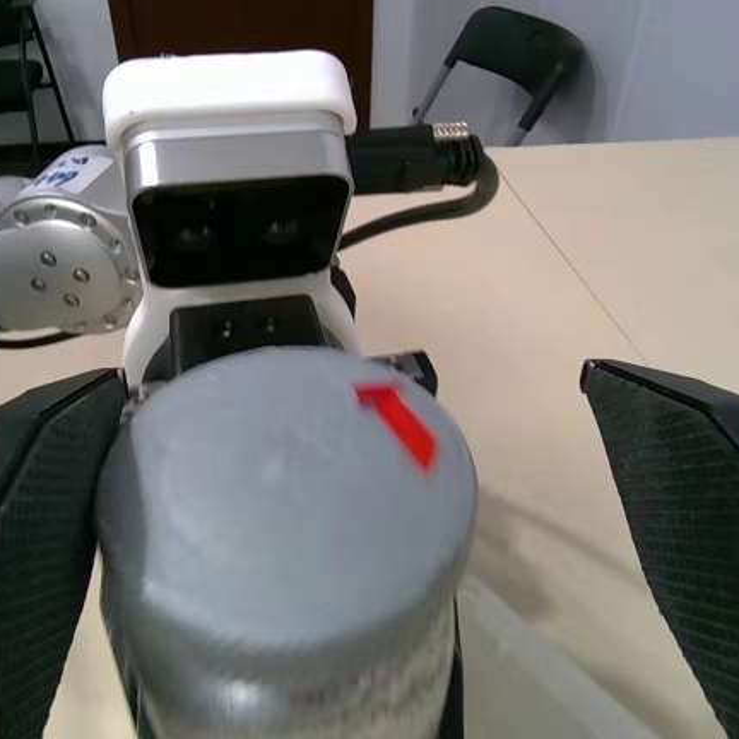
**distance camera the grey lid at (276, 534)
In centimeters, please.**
7.4 centimeters from the camera.

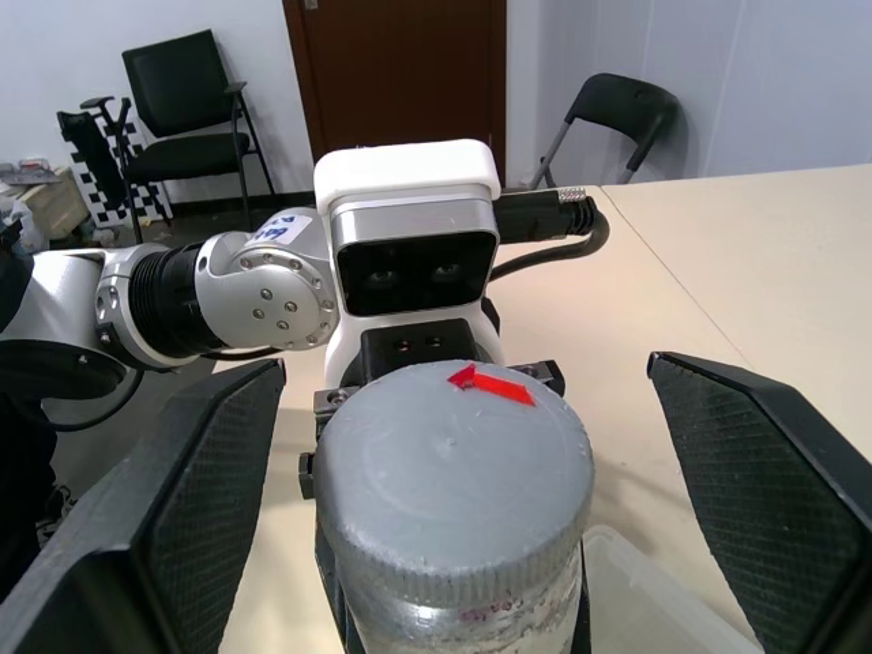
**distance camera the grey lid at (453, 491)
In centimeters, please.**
7.6 centimeters from the camera.

